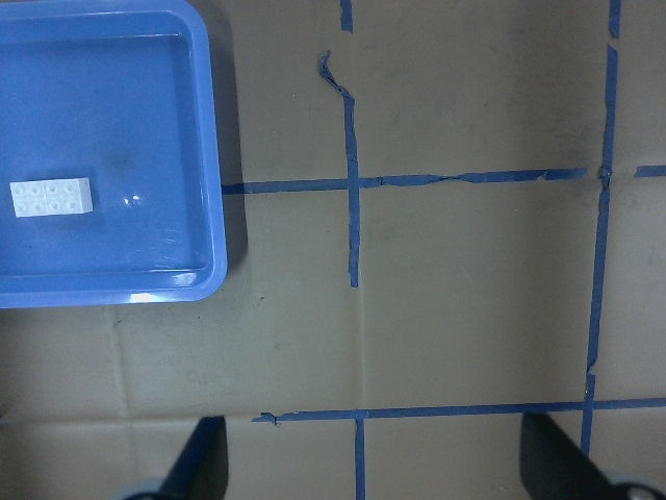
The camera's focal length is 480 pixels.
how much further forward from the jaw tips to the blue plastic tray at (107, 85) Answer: 303 millimetres.
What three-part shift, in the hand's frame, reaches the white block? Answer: Head 268 millimetres left, 74 millimetres up and 295 millimetres forward.
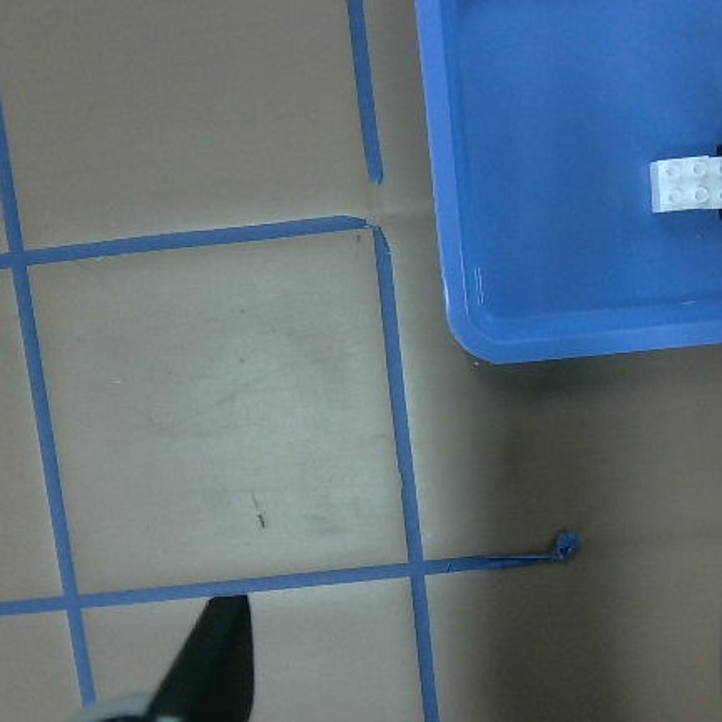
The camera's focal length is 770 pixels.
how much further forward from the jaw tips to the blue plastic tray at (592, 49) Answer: 359 millimetres.
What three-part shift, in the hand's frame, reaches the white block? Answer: Head 148 millimetres right, 108 millimetres up and 340 millimetres forward.
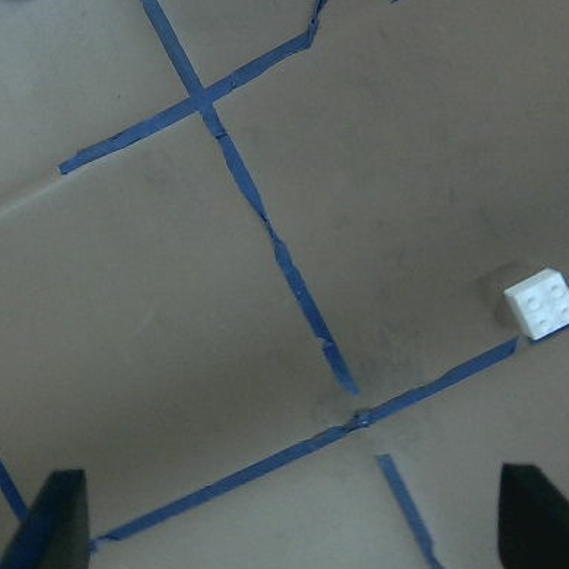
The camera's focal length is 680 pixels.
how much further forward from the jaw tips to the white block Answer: 265 millimetres.
